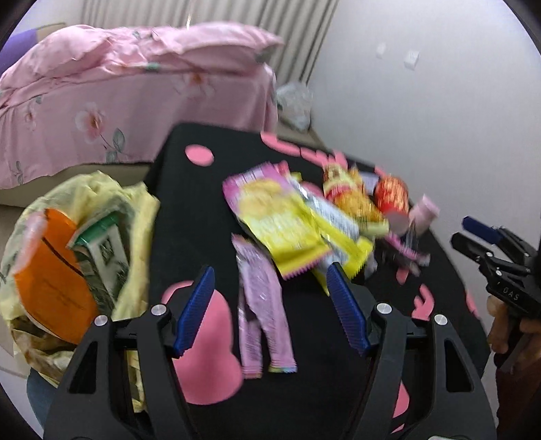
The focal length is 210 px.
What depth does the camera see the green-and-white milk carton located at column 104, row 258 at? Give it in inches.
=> It's about 6.2 inches away.
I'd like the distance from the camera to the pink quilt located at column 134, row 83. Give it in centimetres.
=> Looks like 34.1 centimetres.
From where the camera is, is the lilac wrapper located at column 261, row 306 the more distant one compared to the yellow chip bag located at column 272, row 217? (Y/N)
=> N
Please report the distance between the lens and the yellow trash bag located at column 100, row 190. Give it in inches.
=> 7.4 inches, roughly.
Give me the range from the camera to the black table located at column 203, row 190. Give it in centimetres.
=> Looks like 22.0 centimetres.
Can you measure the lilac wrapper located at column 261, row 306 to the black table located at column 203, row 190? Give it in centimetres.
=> About 14.3 centimetres, straight-line.
